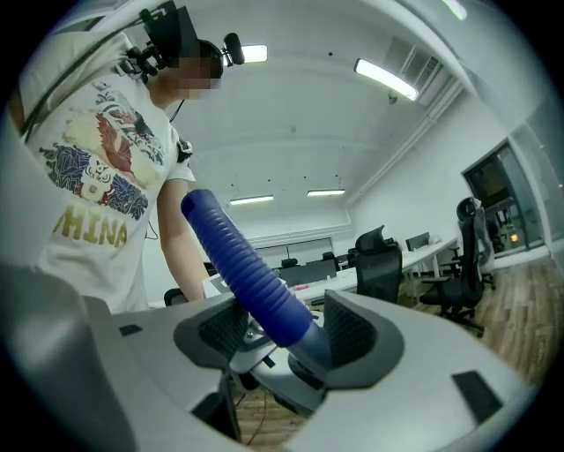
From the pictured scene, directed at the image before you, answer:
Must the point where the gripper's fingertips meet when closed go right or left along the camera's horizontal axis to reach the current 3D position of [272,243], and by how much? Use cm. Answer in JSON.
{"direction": "left", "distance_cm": 43.7}

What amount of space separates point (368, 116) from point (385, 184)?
193.6 centimetres

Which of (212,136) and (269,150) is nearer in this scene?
(212,136)

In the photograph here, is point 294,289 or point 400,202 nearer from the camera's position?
point 294,289

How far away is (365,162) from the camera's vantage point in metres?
3.490

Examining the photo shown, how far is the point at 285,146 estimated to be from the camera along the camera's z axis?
2.789 metres

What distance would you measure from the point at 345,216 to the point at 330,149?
2915mm

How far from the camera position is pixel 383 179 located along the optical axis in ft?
10.565

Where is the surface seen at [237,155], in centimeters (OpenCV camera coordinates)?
(-111.0, -167.8, 279.0)

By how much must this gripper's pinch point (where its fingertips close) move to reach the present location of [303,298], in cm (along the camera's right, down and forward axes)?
(16.9, 56.9, 97.8)

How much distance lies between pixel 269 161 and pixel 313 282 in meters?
2.937

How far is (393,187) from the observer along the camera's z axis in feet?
9.718

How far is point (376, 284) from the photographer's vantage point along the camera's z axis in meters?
0.793

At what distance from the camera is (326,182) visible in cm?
431.6

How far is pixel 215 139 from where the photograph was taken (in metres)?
2.257

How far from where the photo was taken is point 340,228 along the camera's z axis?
4937mm

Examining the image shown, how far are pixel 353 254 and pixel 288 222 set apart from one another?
8.393ft

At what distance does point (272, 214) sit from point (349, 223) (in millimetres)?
3018

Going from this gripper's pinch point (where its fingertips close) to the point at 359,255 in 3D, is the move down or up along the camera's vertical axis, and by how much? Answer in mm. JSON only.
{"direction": "down", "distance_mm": 184}

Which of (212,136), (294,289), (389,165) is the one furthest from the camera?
(389,165)

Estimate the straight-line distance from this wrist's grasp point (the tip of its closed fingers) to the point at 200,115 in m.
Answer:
2.978

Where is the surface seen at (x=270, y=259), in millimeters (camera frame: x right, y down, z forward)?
(-533, 1178, 4928)

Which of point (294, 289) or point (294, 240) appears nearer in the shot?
point (294, 289)

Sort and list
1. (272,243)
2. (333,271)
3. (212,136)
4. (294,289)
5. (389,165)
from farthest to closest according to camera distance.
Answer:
(272,243)
(389,165)
(212,136)
(333,271)
(294,289)

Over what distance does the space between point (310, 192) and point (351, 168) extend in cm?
156.3

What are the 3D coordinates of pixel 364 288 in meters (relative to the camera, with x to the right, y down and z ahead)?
(0.639, 0.486, 0.930)

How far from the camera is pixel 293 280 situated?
157.1cm
